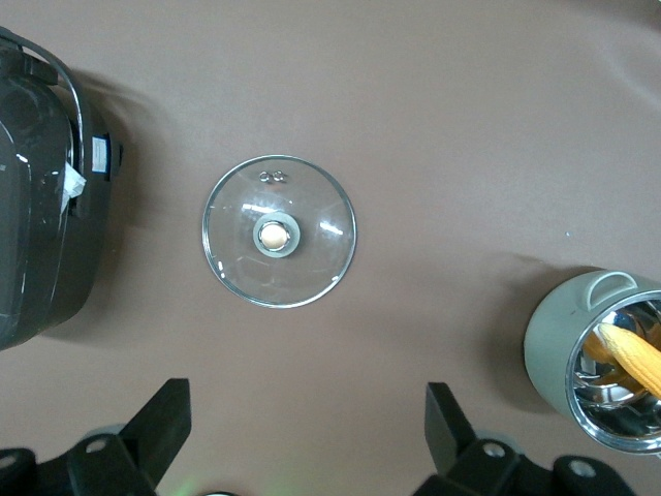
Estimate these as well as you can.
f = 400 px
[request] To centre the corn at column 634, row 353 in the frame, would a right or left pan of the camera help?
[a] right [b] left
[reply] [a]
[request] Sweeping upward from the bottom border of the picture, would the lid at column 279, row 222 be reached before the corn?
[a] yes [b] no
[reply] [b]
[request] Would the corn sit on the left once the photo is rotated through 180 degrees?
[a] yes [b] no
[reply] [a]
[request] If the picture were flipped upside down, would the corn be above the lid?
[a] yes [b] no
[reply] [a]
